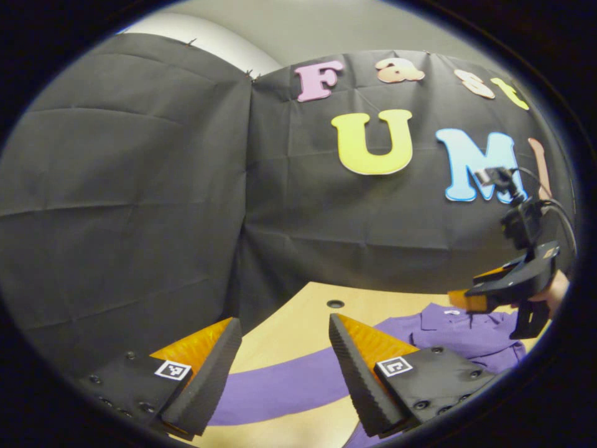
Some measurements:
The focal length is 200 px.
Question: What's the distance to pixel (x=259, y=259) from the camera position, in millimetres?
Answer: 1044 mm

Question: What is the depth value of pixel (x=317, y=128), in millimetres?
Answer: 893 mm

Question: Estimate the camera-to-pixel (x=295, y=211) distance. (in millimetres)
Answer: 934 mm

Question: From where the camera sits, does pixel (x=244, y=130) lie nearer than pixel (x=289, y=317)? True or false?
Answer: False

